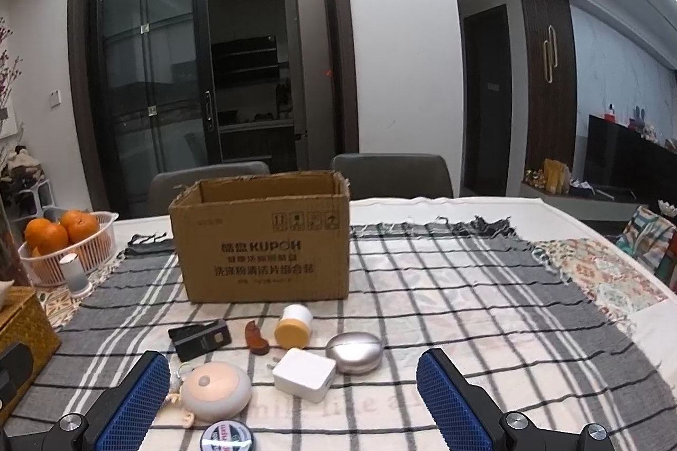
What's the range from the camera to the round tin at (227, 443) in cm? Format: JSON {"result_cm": 24.3}
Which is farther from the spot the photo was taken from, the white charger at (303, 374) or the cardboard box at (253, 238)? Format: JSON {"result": "cardboard box"}
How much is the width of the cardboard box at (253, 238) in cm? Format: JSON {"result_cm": 22.8}
